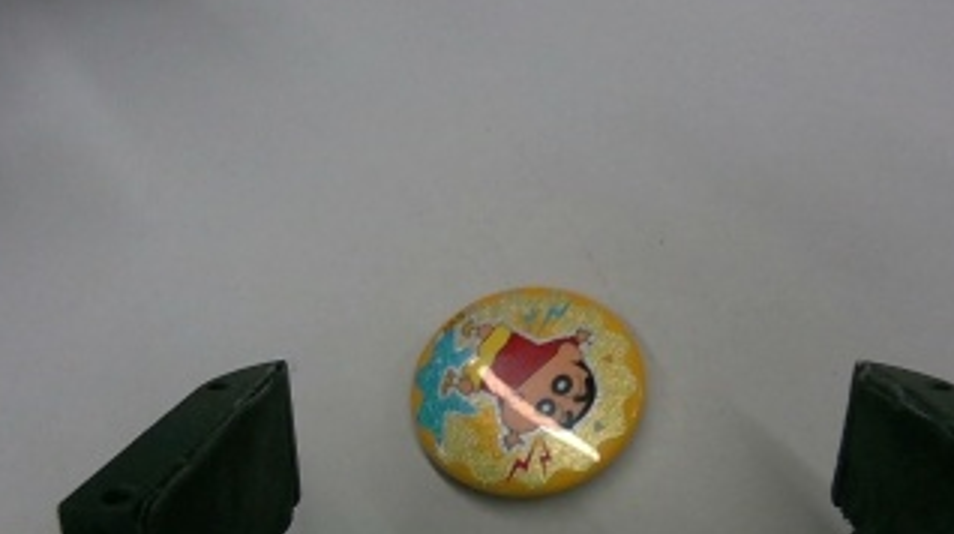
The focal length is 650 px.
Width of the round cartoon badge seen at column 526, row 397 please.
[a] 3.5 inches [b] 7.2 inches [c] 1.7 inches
[c] 1.7 inches
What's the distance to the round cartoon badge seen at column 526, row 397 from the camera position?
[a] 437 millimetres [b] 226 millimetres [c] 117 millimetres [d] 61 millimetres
[c] 117 millimetres
